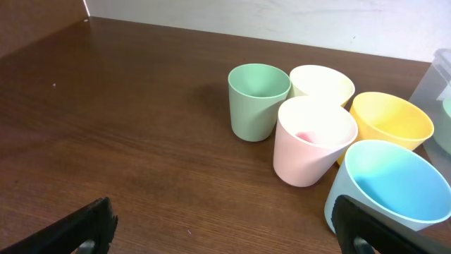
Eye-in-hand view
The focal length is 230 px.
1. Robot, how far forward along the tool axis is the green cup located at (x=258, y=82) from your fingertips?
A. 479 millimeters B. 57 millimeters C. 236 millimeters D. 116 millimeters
C
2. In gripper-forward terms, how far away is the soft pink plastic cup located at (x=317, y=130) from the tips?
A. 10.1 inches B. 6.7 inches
B
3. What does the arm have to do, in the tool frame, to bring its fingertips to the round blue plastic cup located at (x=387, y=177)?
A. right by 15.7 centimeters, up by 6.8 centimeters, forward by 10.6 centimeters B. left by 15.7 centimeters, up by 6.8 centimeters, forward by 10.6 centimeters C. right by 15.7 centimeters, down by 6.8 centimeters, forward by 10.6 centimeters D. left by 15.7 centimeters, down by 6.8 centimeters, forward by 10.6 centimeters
C
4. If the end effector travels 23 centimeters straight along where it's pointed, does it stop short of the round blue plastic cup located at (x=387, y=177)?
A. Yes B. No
B
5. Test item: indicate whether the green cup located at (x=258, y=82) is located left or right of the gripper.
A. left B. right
B
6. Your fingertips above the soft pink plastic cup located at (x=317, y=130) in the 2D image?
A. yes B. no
B
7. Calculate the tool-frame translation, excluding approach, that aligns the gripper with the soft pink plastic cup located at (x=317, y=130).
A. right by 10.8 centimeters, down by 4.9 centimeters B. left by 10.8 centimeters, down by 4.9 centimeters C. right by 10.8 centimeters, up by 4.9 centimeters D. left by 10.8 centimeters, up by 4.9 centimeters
A
